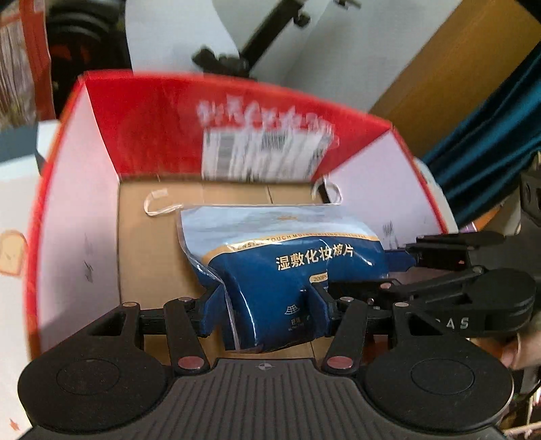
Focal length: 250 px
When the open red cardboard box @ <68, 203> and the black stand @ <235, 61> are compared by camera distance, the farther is the black stand.
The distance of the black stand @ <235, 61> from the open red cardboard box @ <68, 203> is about 0.585 m.
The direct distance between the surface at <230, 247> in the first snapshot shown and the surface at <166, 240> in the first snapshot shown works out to 0.097 m.
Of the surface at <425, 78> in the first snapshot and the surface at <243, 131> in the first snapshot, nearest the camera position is the surface at <243, 131> in the first snapshot.
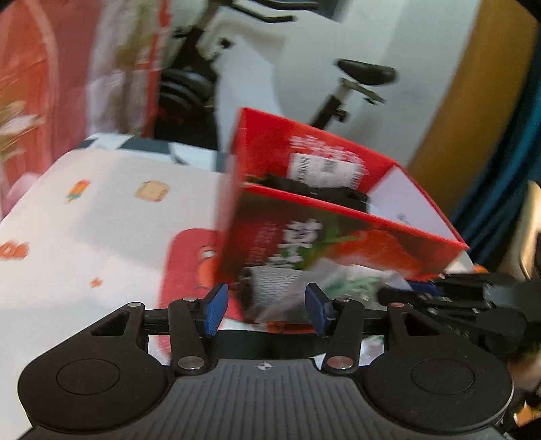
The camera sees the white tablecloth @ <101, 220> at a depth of 0.268 m.
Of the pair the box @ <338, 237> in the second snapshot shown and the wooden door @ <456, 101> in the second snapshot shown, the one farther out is the wooden door.
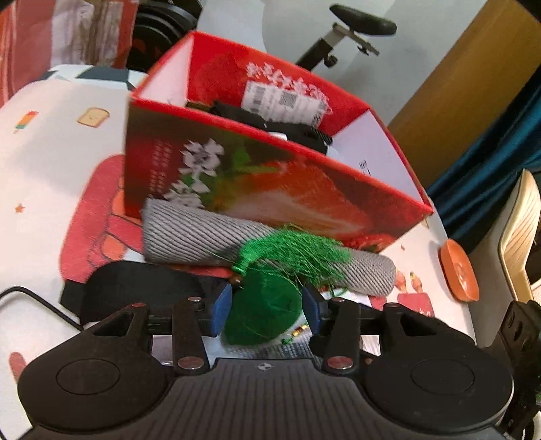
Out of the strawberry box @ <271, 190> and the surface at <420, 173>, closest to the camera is the strawberry box @ <271, 190>.
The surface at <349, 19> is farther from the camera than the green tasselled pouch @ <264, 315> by 0.445 m.
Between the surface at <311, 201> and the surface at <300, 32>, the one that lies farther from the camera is the surface at <300, 32>.
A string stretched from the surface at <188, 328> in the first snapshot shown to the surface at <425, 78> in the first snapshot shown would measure 0.686 m.
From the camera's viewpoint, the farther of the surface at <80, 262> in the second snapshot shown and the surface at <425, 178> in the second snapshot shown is the surface at <425, 178> in the second snapshot shown.
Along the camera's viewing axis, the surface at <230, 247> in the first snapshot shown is 0.151 m out.
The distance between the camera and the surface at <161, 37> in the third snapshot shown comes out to 0.630 m.
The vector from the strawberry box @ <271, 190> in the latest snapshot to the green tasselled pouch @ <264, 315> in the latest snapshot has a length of 0.098 m.
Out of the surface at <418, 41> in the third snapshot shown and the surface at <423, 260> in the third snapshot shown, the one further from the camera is the surface at <418, 41> in the third snapshot shown.
